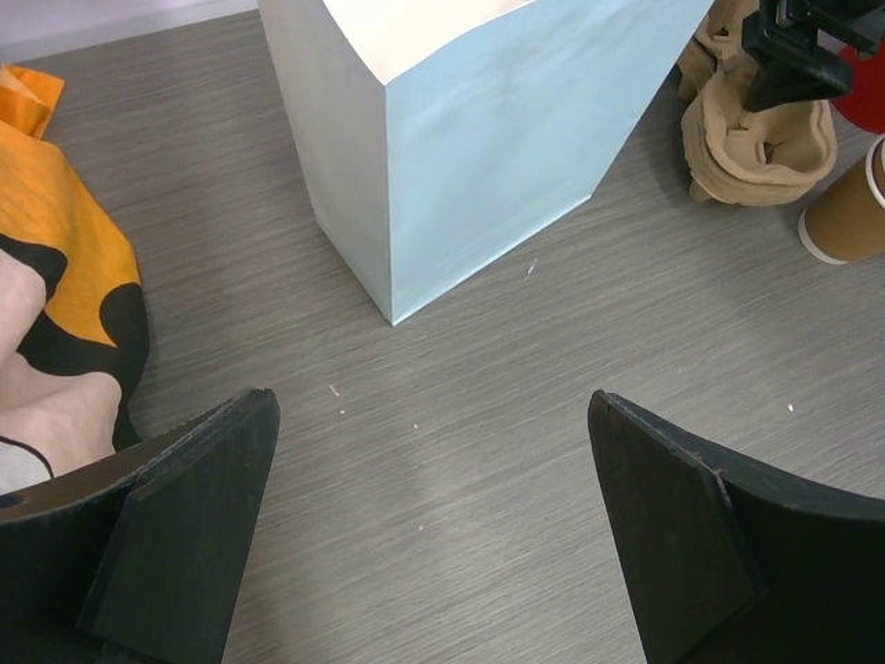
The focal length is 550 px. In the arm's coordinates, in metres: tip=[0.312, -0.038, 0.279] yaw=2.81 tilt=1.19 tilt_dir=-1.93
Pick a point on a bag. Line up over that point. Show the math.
Bag: at (470, 139)
Where the gripper would land: (411, 470)
Error right in the image ≈ 0.021 m
Error up in the image ≈ 0.131 m
Image right, in the arm's axes = (cos(yaw), sin(yaw)) = (cos(2.81), sin(2.81)) = (-0.946, 0.326)
Image up, in the arm's axes = (-sin(yaw), cos(yaw)) = (-0.326, -0.946)
Move = error right × image right + error up × image up = 0.021 × (-0.946, 0.326) + 0.131 × (-0.326, -0.946) = (-0.063, -0.117) m
Target = tip + move = (0.312, -0.038) + (-0.063, -0.117) = (0.249, -0.155) m
Distance to move = √((-0.063)² + (-0.117)²) = 0.133 m
Lined up before moving (within 0.02 m)? 0.133 ≥ 0.02, so no
